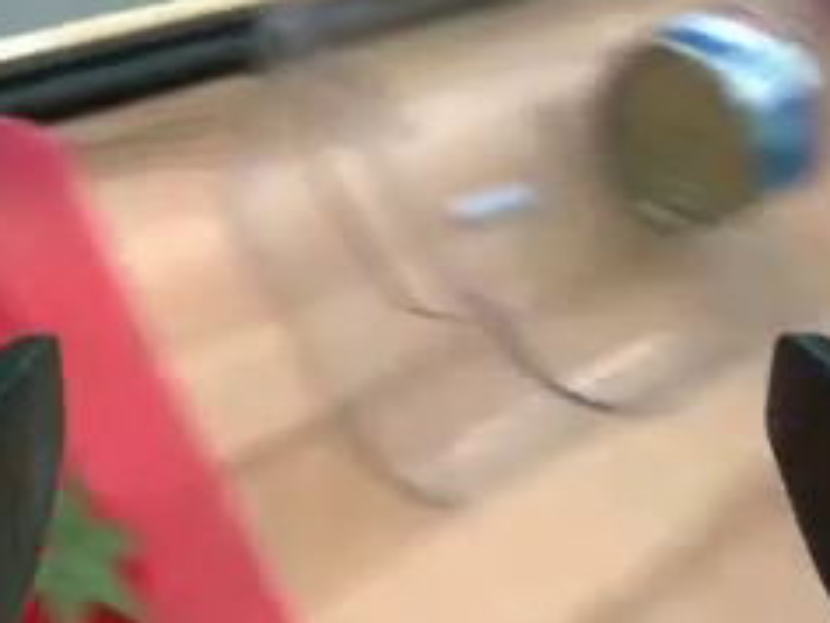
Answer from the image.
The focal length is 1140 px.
Input: Does a leftward nudge carry the small blue tin at pixel column 709, row 120 away from the centre or toward the centre of the image?
Output: toward the centre
Input: Suppose the red tray at pixel column 194, row 589 gets nudged to the left in the picture; would it end up more centred?
Output: no
Input: If this photo were placed immediately to the left of another photo, would the small blue tin at pixel column 709, row 120 be closer to the join than to this photo's outer edge?
Output: yes
Input: Would cropping away the left half of this picture keep the part of the red tray at pixel column 194, row 589 in view?
Output: no
